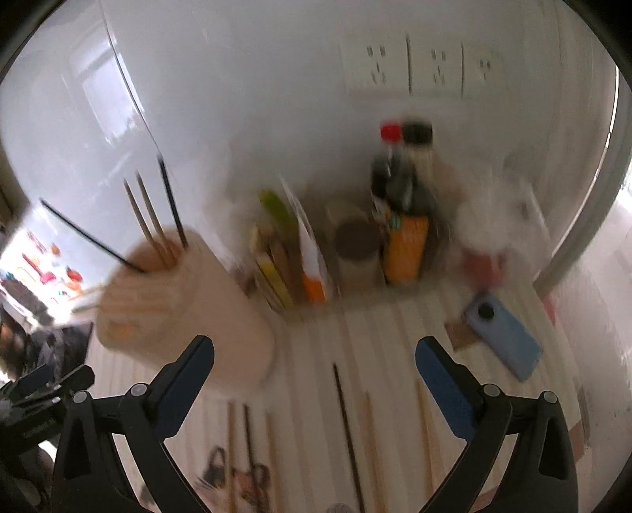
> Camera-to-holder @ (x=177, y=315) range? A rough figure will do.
0.16 meters
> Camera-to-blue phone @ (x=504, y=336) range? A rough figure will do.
0.26 meters
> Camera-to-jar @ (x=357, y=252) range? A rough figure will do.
0.27 meters
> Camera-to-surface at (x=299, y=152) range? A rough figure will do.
0.30 meters
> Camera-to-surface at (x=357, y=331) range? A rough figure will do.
0.32 meters
